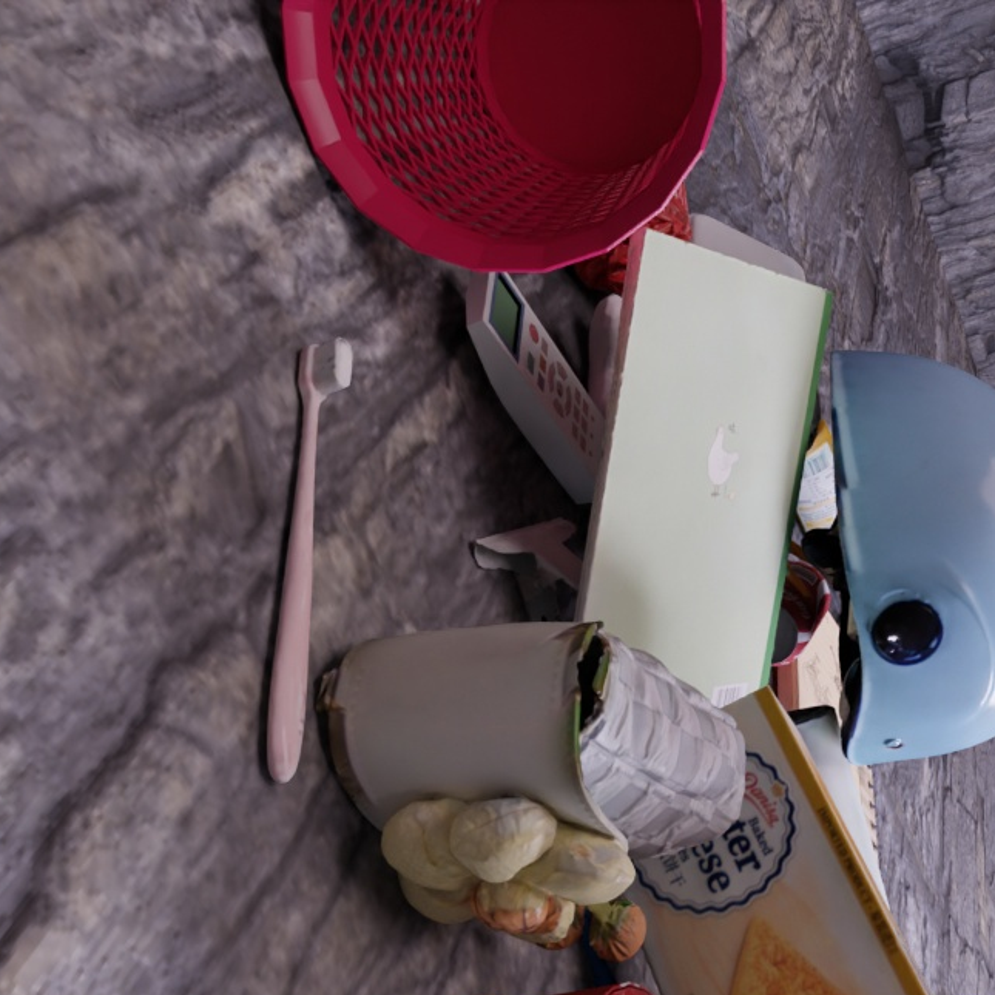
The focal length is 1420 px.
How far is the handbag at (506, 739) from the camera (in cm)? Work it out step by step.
Opposite edges: (330, 760), (747, 760)
Actual size ≈ 16.1 cm
Size in the image = 747 − 330 = 417 px
Depth = focal length × actual size / size in the image = 1420 × 16.1 / 417 = 54.8 cm
